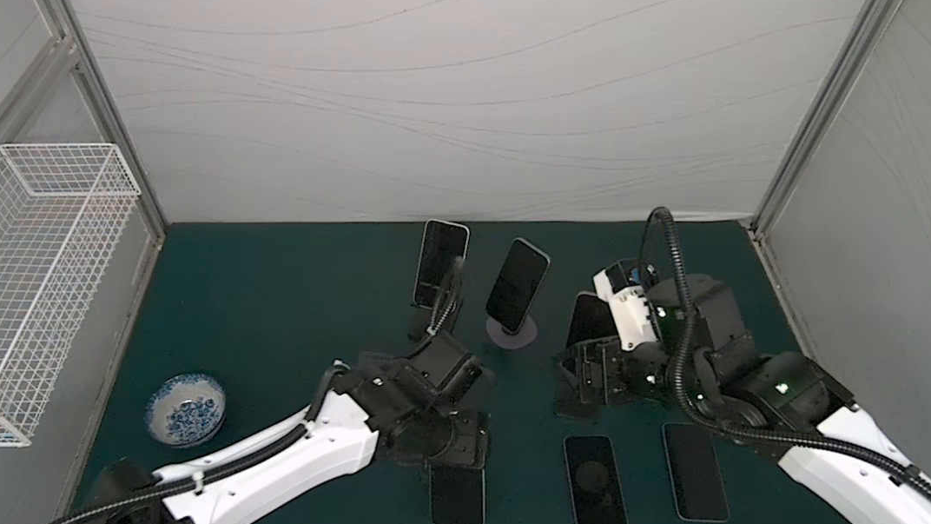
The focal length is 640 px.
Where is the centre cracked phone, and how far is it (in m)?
(598, 500), 0.886 m
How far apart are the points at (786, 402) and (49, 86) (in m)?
0.961
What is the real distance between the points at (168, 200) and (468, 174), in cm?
58.6
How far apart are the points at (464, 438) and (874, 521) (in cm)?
39.6
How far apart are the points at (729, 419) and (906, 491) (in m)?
0.122
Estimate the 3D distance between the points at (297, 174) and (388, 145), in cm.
17.5
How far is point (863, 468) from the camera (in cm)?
46.4
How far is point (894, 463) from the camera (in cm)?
46.5
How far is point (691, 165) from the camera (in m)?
1.174
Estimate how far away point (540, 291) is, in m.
0.976
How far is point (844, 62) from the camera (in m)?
0.998
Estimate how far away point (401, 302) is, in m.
1.060
